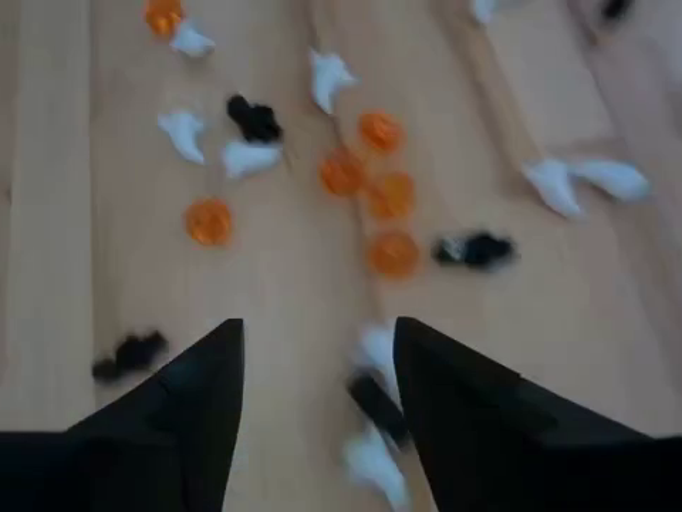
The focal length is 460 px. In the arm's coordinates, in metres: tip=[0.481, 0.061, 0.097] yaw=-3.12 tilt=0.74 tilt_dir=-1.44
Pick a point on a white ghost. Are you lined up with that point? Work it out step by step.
White ghost: at (178, 123)
Spot straight below the gripper: (322, 384)
Offset right in the image ≈ -0.072 m
Offset up in the image ≈ 0.136 m
Image right, in the arm's axes = (cos(yaw), sin(yaw)) = (cos(-3.12), sin(-3.12)) = (-1.000, -0.022)
Image up, in the arm's axes = (-sin(yaw), cos(yaw)) = (0.022, -1.000)
Move = offset right × image right + offset up × image up = -0.072 × (-1.000, -0.022) + 0.136 × (0.022, -1.000) = (0.075, -0.134) m
New position = tip + move = (0.481, 0.061) + (0.075, -0.134) = (0.556, -0.073) m
Length of the move = √(0.075² + (-0.134)²) = 0.154 m
Lined up (within 0.02 m)? 0.154 ≥ 0.02, so no
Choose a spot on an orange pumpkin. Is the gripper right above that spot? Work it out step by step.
Orange pumpkin: at (209, 226)
Spot straight below the gripper: (322, 384)
Offset right in the image ≈ -0.053 m
Offset up in the image ≈ 0.076 m
Image right, in the arm's axes = (cos(yaw), sin(yaw)) = (cos(-3.12), sin(-3.12)) = (-1.000, -0.022)
Image up, in the arm's axes = (-sin(yaw), cos(yaw)) = (0.022, -1.000)
Move = offset right × image right + offset up × image up = -0.053 × (-1.000, -0.022) + 0.076 × (0.022, -1.000) = (0.055, -0.075) m
New position = tip + move = (0.481, 0.061) + (0.055, -0.075) = (0.536, -0.014) m
Length of the move = √(0.055² + (-0.075)²) = 0.093 m
Lined up (within 0.02 m)? 0.093 ≥ 0.02, so no
